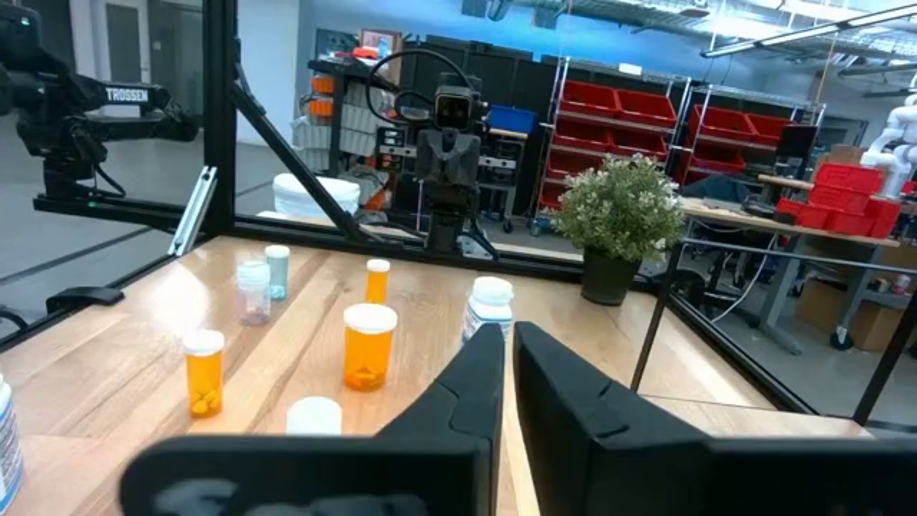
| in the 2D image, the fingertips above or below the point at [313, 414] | above |
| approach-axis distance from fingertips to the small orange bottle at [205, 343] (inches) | 7 |
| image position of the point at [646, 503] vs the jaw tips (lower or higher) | lower |
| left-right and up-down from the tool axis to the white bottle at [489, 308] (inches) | 1 right; 6 down |
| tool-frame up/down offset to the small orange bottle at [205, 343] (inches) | 5 down |
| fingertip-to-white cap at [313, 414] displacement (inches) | 4 left; 5 down; 5 forward |
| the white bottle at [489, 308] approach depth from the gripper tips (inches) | 13 |
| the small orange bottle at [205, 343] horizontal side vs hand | left |
